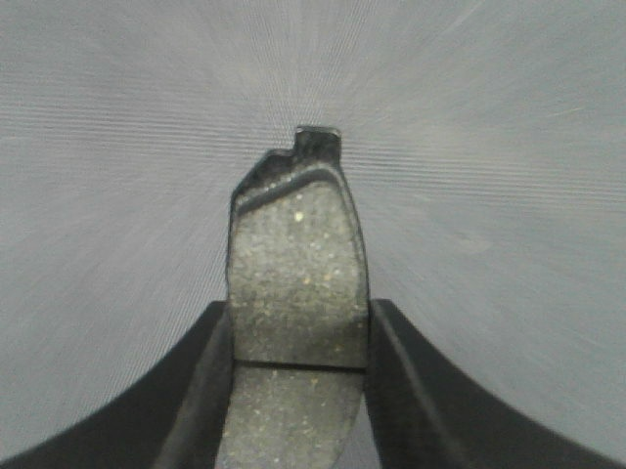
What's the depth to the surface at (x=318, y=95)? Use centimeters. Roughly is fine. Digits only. 23
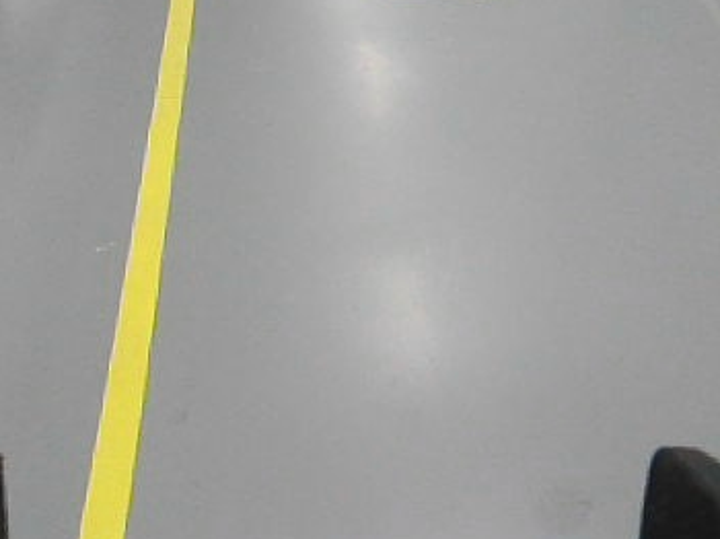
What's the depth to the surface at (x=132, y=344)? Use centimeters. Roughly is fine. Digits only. 153
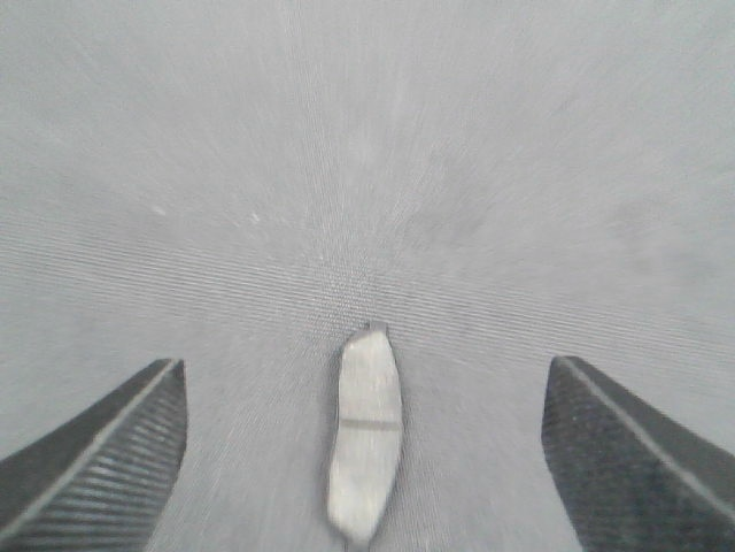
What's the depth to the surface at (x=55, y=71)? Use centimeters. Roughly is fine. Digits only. 37
